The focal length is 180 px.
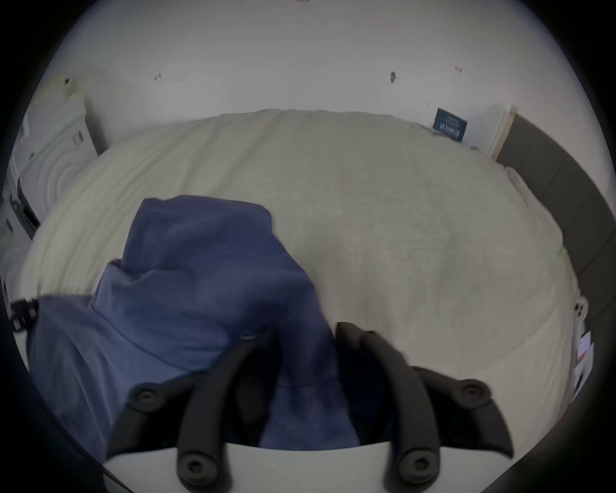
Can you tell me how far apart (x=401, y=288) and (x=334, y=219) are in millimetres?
82

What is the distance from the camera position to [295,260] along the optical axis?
0.443ft

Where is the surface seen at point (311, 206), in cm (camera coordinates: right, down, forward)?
(0.3, -3.9, 17.2)

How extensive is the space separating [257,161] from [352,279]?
20.1 cm

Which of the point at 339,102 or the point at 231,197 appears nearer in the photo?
the point at 231,197

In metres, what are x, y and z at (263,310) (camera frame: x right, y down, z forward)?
(-0.024, 0.034, 0.093)

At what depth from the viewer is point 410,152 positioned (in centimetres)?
29.4

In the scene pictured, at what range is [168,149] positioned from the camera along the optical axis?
0.963ft

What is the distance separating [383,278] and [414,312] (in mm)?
35

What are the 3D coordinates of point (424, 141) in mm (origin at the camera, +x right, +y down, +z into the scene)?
(308, -280, 369)

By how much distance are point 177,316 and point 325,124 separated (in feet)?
1.486

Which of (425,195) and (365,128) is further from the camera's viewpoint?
(365,128)

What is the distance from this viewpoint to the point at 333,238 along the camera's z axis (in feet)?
0.491

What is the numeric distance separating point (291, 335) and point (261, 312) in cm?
2.1

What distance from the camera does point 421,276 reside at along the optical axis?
13.1cm

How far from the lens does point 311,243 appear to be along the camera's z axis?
0.477 feet

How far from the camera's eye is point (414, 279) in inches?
5.09

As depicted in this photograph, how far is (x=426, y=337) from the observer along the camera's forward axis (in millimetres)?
101

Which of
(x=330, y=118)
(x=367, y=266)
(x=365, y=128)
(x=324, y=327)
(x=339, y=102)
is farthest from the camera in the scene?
(x=339, y=102)

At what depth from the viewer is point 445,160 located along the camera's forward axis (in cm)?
30.2

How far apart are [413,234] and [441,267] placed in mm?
42

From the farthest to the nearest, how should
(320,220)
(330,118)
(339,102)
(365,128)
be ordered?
(339,102) → (330,118) → (365,128) → (320,220)

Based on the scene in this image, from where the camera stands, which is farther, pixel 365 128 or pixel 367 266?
pixel 365 128
